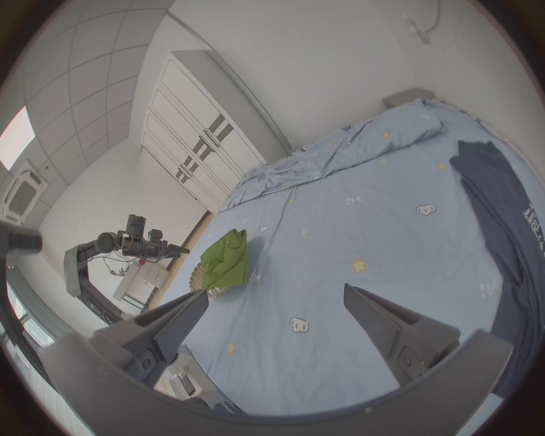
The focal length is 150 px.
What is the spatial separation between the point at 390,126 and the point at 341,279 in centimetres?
68.2

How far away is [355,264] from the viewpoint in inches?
12.58

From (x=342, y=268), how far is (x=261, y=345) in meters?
0.287

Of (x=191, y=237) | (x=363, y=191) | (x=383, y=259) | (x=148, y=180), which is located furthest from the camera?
(x=191, y=237)

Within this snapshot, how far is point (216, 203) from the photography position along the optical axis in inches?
91.45

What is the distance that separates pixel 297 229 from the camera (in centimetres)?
54.4

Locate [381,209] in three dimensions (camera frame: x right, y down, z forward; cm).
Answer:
(31.9, -2.6, 36.5)

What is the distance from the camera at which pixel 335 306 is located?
28.1 cm

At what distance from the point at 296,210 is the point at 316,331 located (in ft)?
1.511

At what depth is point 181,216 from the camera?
308.0 centimetres

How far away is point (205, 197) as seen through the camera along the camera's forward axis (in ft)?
7.475

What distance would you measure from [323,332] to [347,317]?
61 millimetres

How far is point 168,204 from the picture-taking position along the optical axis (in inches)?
114.56

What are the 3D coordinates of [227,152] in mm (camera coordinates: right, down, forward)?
(-464, -705, 1451)

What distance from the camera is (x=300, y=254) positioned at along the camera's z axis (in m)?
0.455

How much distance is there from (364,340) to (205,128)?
180.0 centimetres

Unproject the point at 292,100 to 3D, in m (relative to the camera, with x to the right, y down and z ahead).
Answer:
(0.216, -1.226, 1.268)

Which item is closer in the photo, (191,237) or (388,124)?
(388,124)

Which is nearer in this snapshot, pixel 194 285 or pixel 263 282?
pixel 263 282

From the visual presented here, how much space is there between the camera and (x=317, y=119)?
4.379 feet

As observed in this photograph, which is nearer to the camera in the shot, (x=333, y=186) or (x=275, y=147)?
(x=333, y=186)

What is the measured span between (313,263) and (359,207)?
230 mm

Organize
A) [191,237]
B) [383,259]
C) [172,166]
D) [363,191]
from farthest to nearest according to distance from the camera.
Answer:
[191,237], [172,166], [363,191], [383,259]
